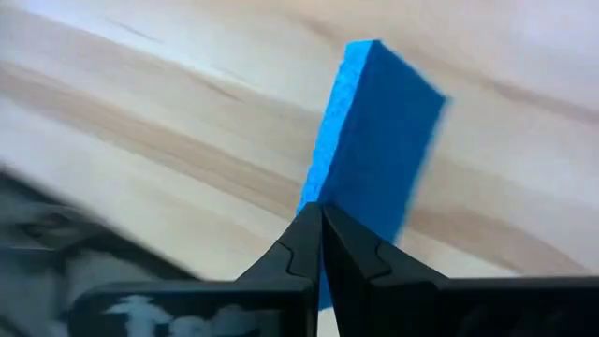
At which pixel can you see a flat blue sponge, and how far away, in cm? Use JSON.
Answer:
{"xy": [374, 140], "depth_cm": 11.3}

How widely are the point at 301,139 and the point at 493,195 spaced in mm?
101

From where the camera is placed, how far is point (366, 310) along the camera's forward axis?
6.3 cm

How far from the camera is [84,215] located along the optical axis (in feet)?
0.769

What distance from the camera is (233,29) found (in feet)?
0.572

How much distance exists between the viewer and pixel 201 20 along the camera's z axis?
0.179 metres

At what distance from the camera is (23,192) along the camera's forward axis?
0.810ft

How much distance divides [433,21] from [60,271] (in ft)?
0.968

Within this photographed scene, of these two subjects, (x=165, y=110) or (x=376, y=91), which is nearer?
(x=376, y=91)

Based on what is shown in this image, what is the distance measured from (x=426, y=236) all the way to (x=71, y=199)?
0.850 feet

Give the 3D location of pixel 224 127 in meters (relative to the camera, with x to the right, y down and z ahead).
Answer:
(-0.045, -0.023, 0.187)

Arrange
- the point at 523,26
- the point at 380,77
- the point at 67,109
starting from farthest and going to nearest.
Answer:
the point at 67,109, the point at 523,26, the point at 380,77

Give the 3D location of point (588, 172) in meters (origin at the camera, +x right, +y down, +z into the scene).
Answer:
(0.131, 0.003, 0.136)

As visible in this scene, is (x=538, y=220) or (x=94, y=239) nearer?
(x=538, y=220)

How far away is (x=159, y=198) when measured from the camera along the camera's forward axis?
21.2cm

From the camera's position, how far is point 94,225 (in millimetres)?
233

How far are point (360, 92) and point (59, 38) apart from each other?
22.9 cm

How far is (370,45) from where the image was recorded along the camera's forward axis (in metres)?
0.101
